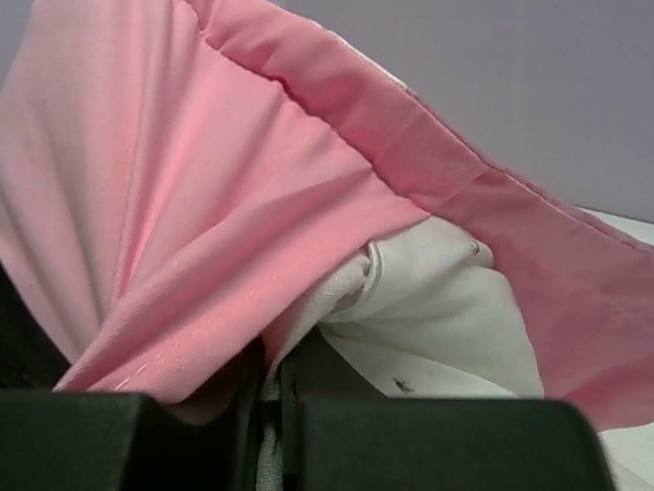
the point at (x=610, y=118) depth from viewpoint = 547 mm
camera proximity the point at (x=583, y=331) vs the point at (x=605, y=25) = the point at (x=583, y=331)
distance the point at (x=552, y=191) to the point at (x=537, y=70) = 153 mm
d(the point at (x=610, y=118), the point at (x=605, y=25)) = 95 mm
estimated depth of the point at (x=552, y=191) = 645 mm
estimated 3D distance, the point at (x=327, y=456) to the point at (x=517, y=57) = 635 mm
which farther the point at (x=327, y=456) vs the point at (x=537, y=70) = the point at (x=537, y=70)
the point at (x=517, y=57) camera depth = 585 mm
